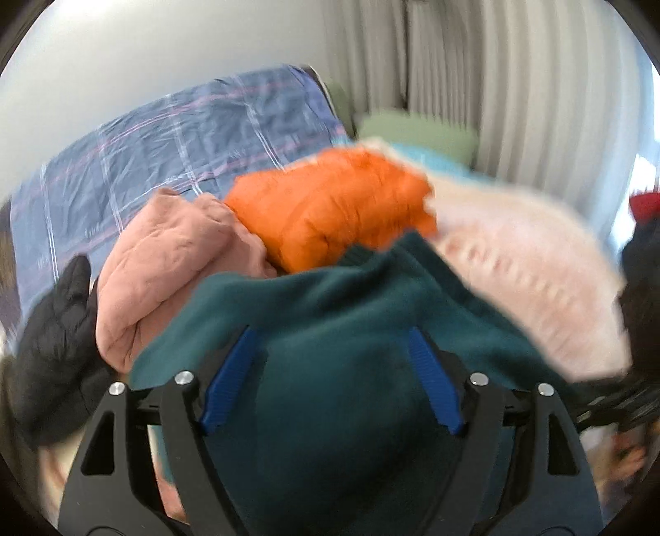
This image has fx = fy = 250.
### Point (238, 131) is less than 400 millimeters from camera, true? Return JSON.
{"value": false}

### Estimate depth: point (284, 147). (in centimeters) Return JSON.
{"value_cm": 88}

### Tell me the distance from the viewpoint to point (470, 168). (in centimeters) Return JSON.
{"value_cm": 76}

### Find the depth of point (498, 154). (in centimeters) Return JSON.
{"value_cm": 81}

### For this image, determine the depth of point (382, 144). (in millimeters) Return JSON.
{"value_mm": 694}

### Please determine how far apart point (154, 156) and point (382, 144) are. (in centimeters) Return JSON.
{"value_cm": 77}

